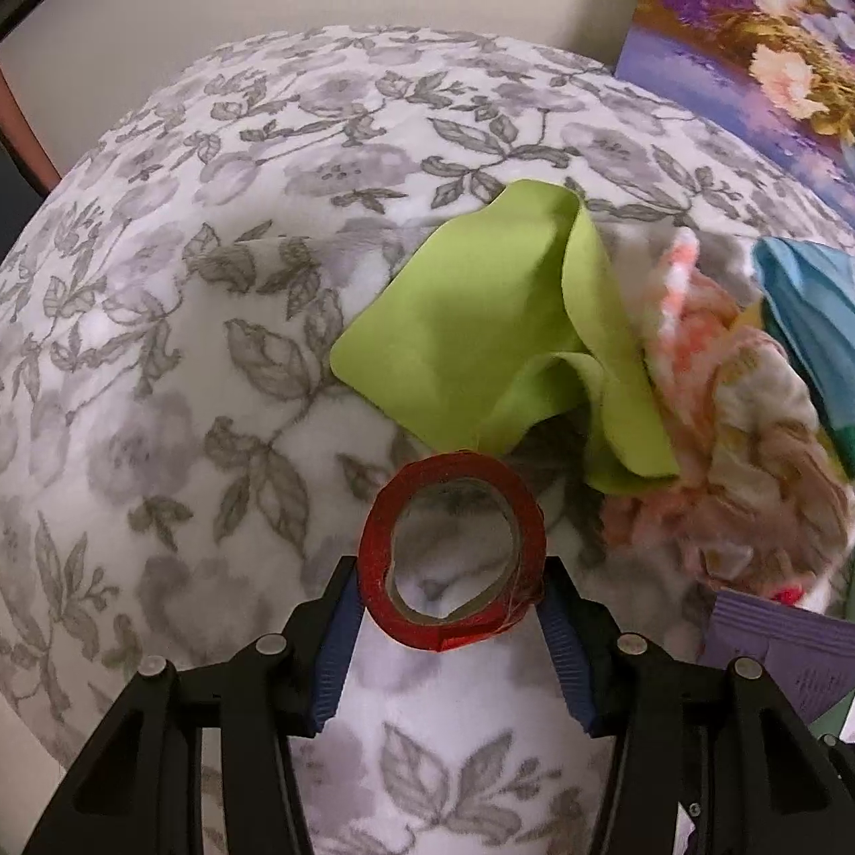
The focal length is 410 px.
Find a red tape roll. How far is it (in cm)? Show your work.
Position in the image: (494, 610)
Edge pixels: (421, 459), (479, 640)
Apparent size = √((479 − 421)² + (640 − 459)²) = 190 px
Real size ≈ 5.4 cm
Depth = focal length × real size / apparent size = 410 × 5.4 / 190 = 11.7 cm
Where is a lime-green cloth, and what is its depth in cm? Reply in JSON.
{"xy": [502, 328], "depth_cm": 16.3}
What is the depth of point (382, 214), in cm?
17.8
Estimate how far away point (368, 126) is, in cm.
19.6
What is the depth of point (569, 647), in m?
0.08
